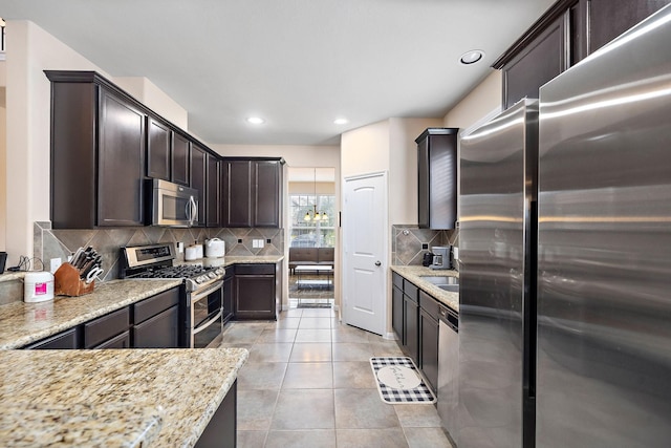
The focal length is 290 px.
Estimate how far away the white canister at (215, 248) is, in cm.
435.5
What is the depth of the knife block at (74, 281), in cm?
189.3
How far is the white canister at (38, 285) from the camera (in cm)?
173.9
